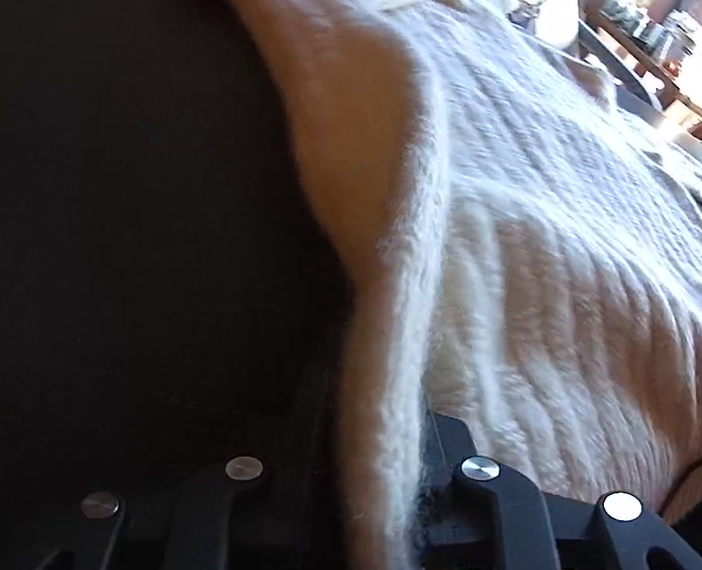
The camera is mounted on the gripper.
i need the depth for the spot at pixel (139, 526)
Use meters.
About 0.065 meters from the camera.
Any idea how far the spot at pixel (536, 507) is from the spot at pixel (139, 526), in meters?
Approximately 0.065 meters.
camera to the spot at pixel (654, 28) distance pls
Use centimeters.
Roughly 123.3 centimeters from the viewpoint.
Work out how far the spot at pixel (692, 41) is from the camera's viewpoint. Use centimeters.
The depth is 123.6 centimeters.
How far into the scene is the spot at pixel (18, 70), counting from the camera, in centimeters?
That's 16.9 centimeters.
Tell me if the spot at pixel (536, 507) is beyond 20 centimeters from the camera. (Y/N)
N
